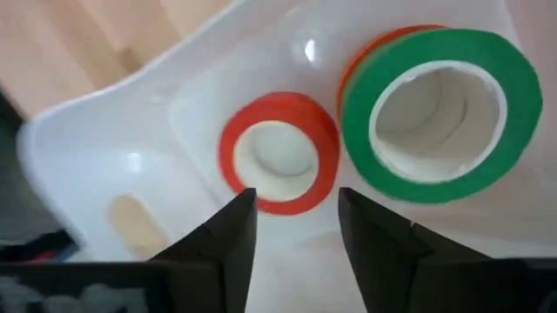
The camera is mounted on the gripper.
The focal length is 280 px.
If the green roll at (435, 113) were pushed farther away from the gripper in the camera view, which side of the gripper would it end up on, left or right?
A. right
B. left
A
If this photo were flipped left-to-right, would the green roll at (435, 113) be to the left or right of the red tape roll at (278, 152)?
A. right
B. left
B
